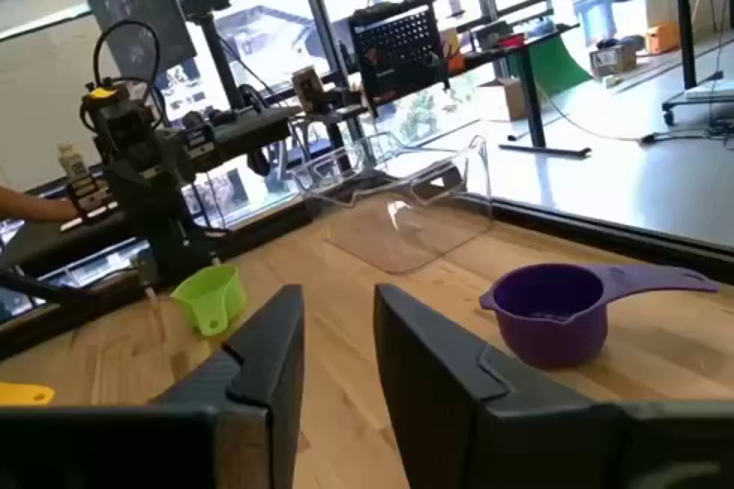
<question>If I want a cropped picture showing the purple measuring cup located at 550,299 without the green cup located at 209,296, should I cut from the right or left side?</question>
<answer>left</answer>
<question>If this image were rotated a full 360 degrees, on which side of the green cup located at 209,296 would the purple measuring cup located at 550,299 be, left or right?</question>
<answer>right</answer>
